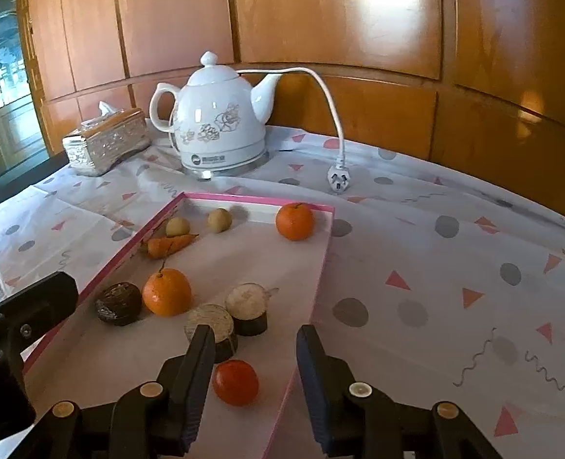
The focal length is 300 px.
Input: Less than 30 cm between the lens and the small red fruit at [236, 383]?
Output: yes
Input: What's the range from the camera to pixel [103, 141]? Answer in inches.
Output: 20.1 in or so.
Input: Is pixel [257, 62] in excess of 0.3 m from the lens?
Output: yes
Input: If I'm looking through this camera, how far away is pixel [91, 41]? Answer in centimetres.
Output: Pixel [91, 41] sits about 66.4 cm away.
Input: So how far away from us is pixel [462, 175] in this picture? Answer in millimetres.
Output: About 416 mm from the camera.
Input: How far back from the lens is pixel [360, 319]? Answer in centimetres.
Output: Approximately 23.1 cm.
